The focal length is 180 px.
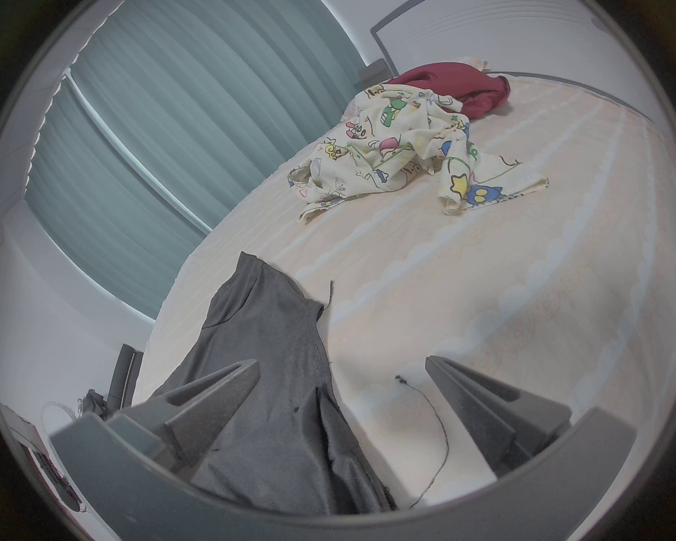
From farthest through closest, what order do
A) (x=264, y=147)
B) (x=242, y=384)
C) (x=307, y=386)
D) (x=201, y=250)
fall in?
(x=264, y=147) → (x=201, y=250) → (x=307, y=386) → (x=242, y=384)

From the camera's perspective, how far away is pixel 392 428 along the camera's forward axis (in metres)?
0.09

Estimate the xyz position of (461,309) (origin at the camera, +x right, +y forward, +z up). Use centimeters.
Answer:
(8.3, 10.8, -2.6)

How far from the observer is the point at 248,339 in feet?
0.65

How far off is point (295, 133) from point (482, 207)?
1.45m

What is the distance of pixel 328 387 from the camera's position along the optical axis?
0.12m

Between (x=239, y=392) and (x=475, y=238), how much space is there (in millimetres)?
186

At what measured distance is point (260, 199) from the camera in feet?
2.20

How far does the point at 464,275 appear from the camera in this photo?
118 millimetres

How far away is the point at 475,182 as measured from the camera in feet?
0.50

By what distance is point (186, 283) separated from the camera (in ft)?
2.16

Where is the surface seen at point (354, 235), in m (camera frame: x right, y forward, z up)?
(0.020, 0.211, 0.040)

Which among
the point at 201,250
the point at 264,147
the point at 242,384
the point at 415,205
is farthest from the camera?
the point at 264,147

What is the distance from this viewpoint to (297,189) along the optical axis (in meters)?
0.31

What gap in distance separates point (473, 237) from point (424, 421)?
0.14 metres

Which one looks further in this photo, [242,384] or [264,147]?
[264,147]

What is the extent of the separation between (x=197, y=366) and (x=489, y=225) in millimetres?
419

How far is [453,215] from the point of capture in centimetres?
15.1

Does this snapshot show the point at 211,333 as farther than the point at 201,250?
No

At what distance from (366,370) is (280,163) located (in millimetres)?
1494

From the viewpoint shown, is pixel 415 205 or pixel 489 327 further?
pixel 415 205

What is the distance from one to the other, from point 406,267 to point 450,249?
4.0 centimetres

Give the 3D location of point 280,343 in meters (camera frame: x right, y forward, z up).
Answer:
(-0.055, 0.165, -0.070)
